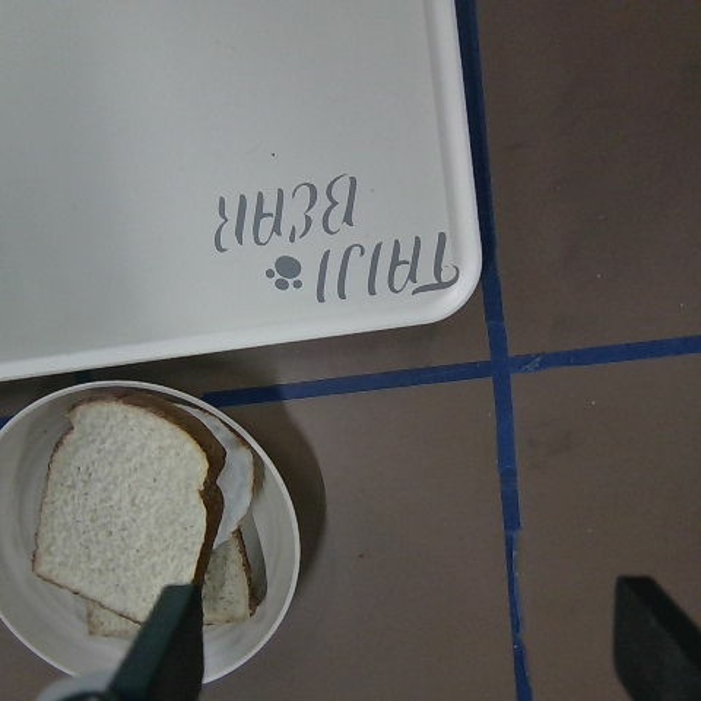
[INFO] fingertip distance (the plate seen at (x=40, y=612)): 14.1 in
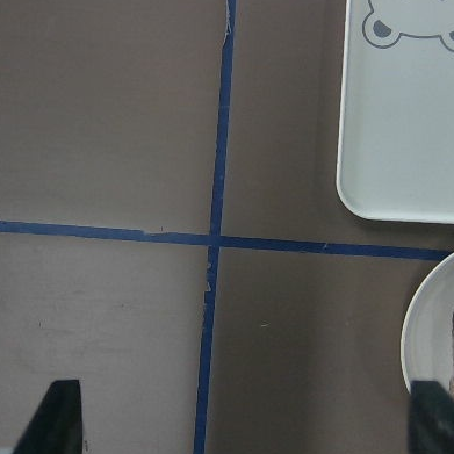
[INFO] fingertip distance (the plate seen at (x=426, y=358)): 15.3 in
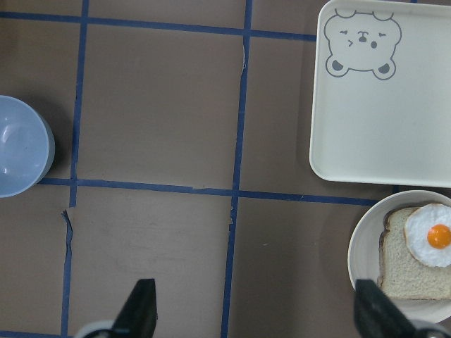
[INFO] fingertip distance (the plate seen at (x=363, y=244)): 15.0 in
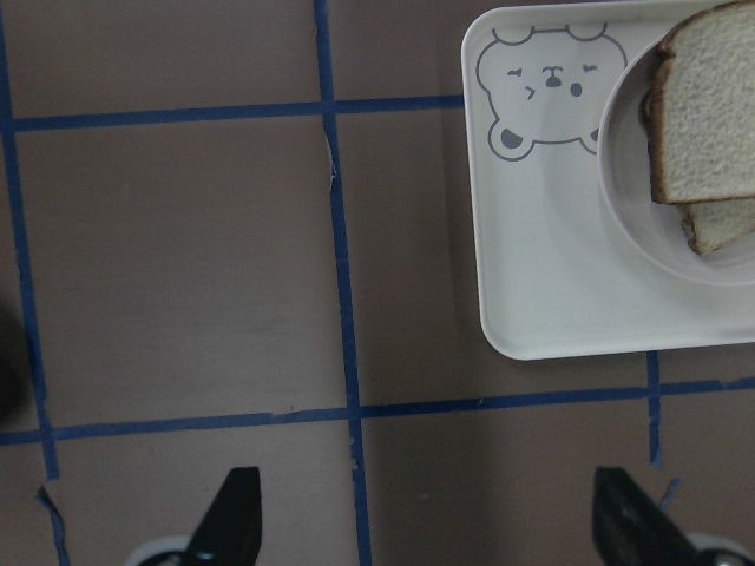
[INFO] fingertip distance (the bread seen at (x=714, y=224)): 14.8 in
